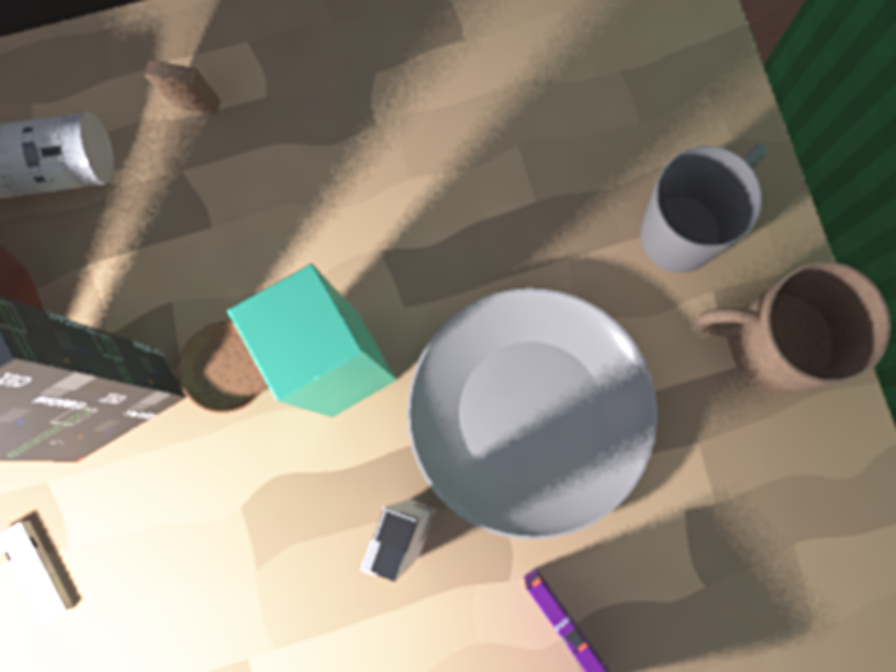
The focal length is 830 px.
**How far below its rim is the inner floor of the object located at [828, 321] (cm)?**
~8.9 cm

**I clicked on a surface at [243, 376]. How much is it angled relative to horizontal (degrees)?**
~0°

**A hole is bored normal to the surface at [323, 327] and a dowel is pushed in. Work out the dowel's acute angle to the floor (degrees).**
~90°

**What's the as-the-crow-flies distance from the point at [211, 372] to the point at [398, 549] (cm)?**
~24.1 cm

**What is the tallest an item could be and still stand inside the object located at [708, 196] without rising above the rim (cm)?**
~9.2 cm

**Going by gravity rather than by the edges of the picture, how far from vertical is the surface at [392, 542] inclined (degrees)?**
~90°

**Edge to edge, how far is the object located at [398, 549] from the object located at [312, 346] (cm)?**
~8.3 cm

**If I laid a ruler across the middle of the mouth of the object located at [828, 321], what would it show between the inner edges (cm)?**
~7.8 cm

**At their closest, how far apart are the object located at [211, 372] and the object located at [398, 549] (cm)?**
~13.5 cm

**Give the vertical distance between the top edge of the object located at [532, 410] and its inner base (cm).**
~2.0 cm

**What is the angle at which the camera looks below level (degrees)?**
~80°

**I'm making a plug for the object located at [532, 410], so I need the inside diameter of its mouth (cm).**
~18.1 cm

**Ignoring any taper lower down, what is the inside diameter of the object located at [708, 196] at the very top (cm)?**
~7.0 cm

